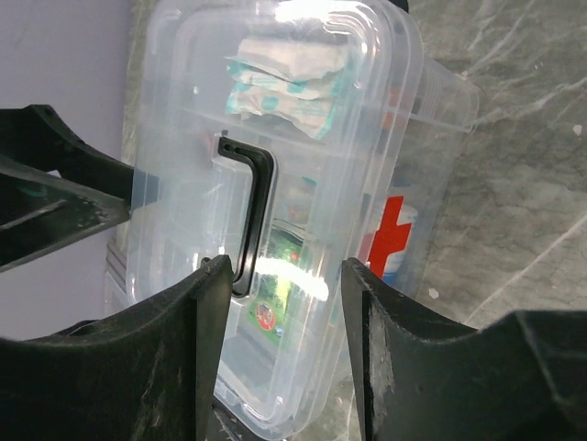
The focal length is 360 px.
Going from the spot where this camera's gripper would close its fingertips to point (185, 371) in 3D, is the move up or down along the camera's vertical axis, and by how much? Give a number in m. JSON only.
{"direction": "down", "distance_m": 0.019}

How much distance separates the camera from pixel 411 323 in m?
0.077

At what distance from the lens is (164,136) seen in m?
0.245

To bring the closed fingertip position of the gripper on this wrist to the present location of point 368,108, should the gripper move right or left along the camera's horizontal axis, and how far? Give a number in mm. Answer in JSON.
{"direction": "right", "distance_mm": 30}

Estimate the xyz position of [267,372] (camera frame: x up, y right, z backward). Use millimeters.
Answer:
(-82, -17, -190)

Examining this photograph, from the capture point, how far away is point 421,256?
261mm

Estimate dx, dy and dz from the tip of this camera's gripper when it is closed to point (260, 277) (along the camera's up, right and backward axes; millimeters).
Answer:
(-14, -18, -39)

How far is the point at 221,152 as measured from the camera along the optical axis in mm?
192

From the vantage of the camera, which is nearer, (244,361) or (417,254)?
(244,361)

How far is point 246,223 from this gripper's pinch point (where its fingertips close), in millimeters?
46

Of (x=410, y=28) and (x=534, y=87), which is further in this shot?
(x=534, y=87)

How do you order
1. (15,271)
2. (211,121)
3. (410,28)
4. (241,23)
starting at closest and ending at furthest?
(410,28), (241,23), (211,121), (15,271)

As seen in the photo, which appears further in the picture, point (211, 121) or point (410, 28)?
point (211, 121)

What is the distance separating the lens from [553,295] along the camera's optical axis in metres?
0.204

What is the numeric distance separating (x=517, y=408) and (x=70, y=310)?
87.2 cm

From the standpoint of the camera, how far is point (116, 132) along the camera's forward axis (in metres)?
0.672

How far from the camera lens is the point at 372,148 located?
0.153 metres

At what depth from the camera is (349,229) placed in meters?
0.162

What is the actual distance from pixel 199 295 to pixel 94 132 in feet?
2.207

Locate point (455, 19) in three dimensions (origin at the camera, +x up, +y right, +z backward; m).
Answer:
(0.130, 0.102, -0.234)

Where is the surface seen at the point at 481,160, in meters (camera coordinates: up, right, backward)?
(0.037, 0.116, -0.228)

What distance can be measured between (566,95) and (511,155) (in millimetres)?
41

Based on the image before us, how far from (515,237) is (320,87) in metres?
0.150

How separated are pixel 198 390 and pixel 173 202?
176 mm

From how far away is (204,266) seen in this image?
12.4 centimetres

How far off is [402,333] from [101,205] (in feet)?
0.680

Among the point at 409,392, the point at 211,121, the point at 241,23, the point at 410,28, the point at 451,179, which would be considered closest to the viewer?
the point at 409,392
